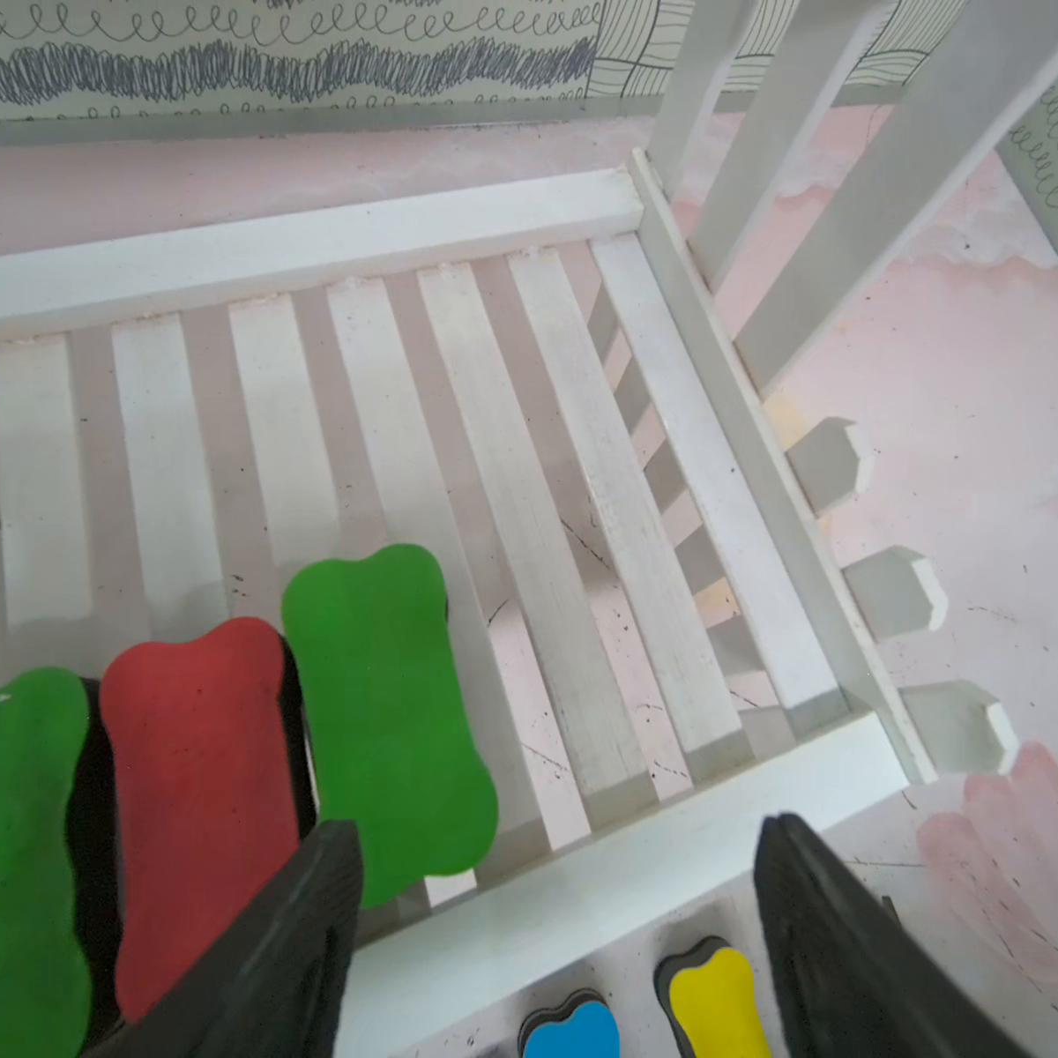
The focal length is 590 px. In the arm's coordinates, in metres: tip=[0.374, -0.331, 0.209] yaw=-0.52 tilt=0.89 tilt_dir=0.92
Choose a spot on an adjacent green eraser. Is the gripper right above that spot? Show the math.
Adjacent green eraser: pixel (403, 777)
Spot straight below the gripper: (522, 830)
Error right in the image ~ -0.028 m
Error up in the image ~ 0.011 m
Image right, in the arm's axes = (cos(yaw), sin(yaw)) = (cos(-0.52), sin(-0.52)) = (0.868, -0.497)
Image up, in the arm's axes = (-sin(yaw), cos(yaw)) = (0.497, 0.868)
Move = error right * image right + error up * image up = -0.028 * (0.868, -0.497) + 0.011 * (0.497, 0.868) = (-0.019, 0.023) m
Target = tip + move = (0.374, -0.331) + (-0.019, 0.023) = (0.355, -0.308) m
Distance to move = sqrt((-0.019)**2 + 0.023**2) = 0.030 m
Lined up (within 0.02 m)? 0.030 >= 0.02, so no
